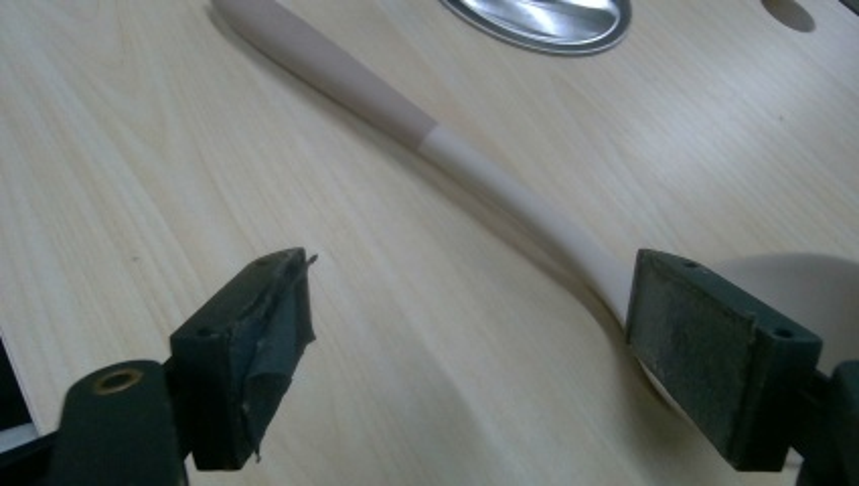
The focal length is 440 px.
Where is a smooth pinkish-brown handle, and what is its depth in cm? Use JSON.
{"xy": [284, 37], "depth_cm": 19.8}
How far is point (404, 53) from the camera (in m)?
0.23
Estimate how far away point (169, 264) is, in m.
0.15
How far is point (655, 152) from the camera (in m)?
0.24
